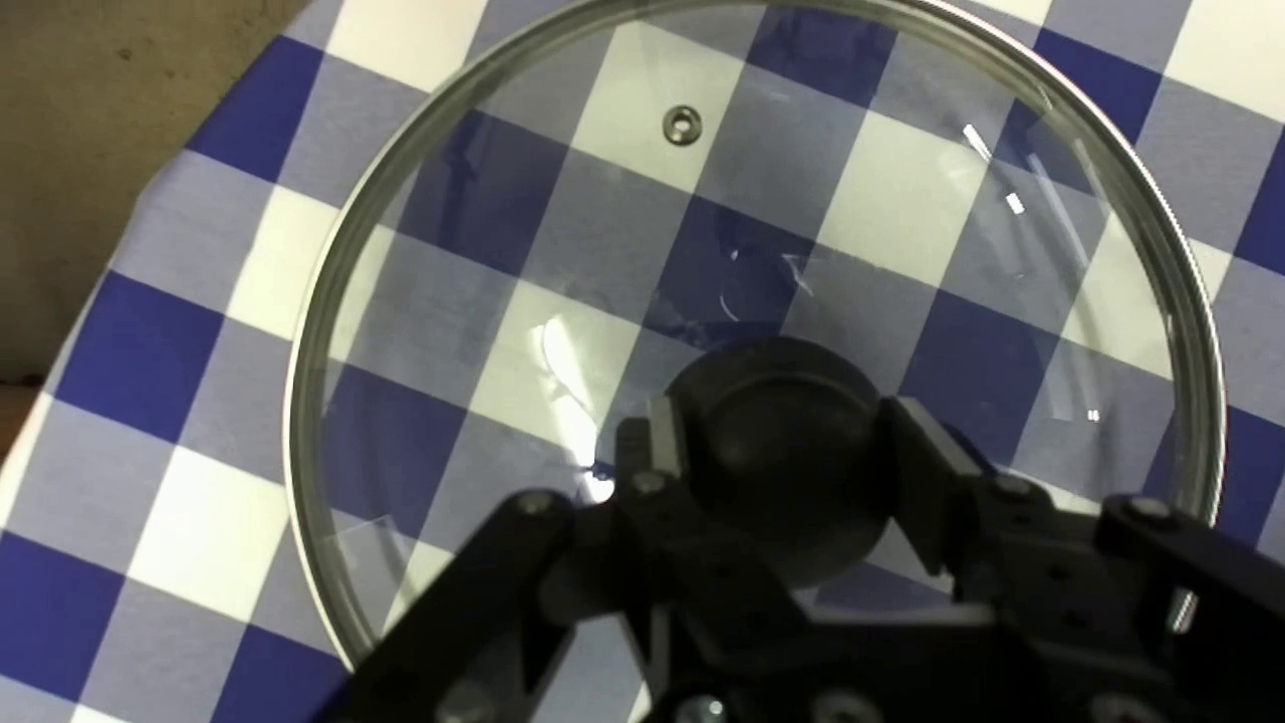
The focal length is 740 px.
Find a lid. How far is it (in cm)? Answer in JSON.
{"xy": [707, 174], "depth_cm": 21.9}
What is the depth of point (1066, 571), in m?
0.097
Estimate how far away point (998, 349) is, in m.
0.225
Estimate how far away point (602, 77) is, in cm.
21.4
